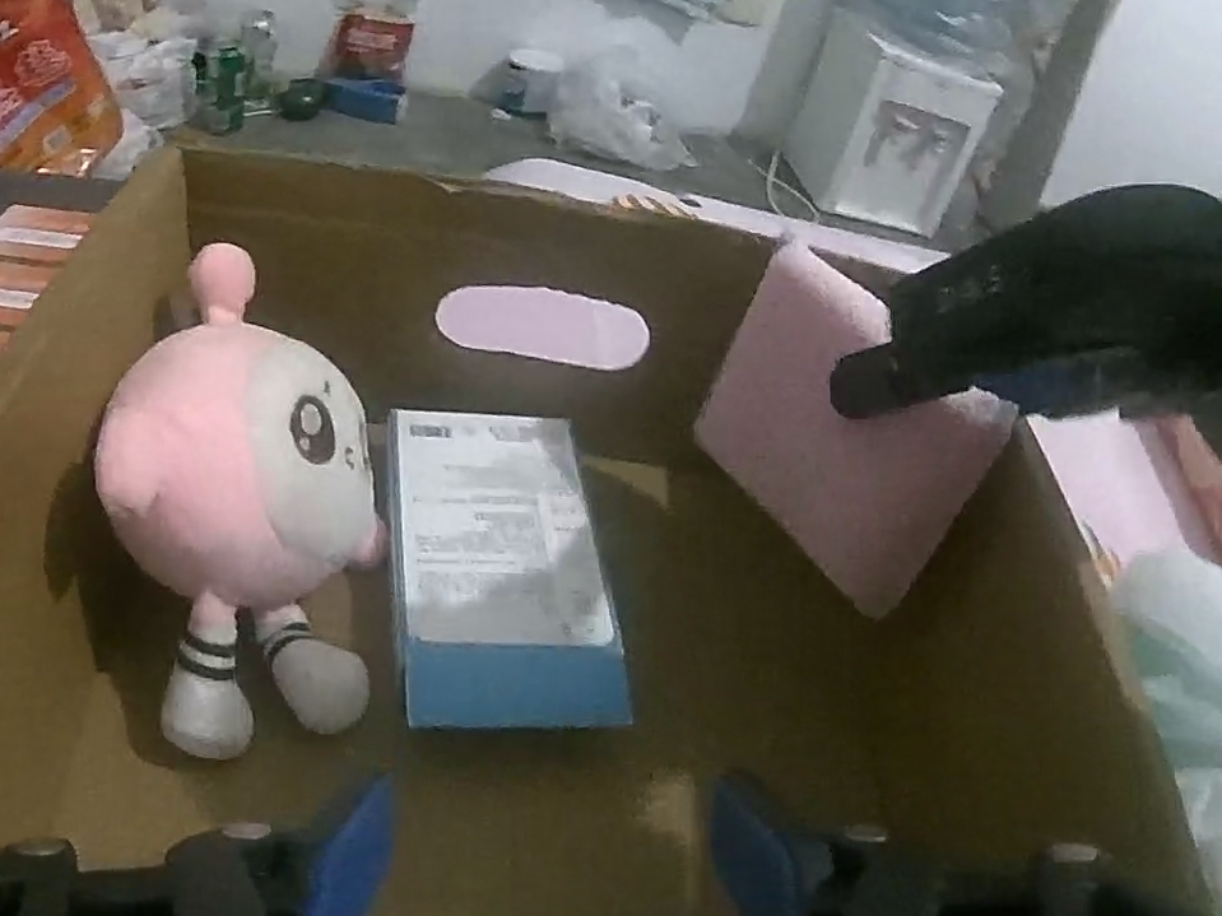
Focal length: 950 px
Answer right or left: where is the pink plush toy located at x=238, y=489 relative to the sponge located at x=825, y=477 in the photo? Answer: left
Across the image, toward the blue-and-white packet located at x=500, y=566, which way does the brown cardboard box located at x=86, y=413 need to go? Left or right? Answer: right
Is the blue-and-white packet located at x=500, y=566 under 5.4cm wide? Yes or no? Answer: no
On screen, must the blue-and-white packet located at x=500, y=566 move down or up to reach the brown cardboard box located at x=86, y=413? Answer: up
